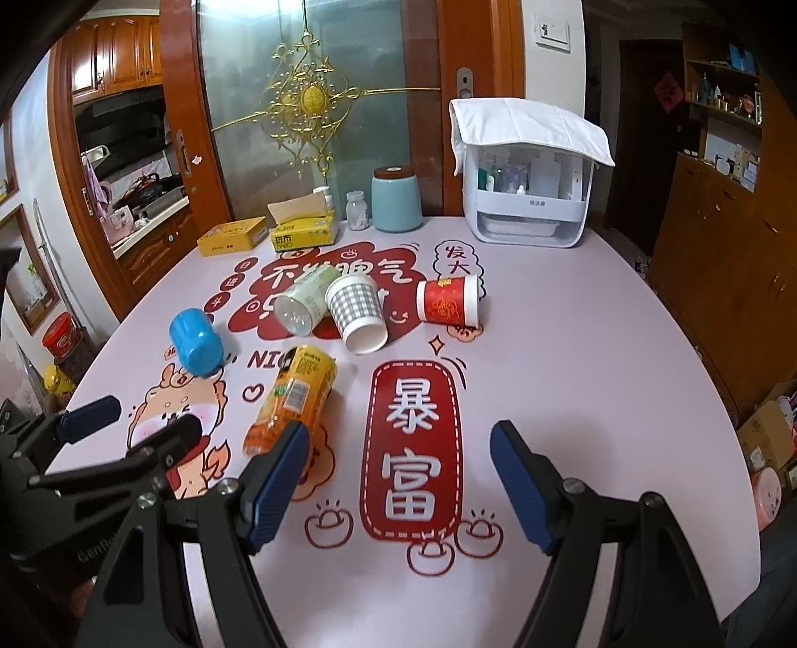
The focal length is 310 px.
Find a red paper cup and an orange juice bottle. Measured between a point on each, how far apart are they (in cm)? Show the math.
Red paper cup: at (449, 300), depth ≈ 36.7 cm
Orange juice bottle: at (294, 399), depth ≈ 26.1 cm
Difference in the image plane ≈ 18.6 cm
Depth difference = 36.7 - 26.1 = 10.6 cm
Straight-line distance = √(difference in the image plane² + depth difference²) = √(18.6² + 10.6²) = 21.4 cm
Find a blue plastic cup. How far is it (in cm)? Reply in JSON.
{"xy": [196, 342], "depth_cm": 33.5}
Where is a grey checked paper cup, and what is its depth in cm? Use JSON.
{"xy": [356, 312], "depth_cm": 34.9}
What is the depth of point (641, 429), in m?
0.263
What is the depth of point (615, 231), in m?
2.536
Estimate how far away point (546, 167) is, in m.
0.470
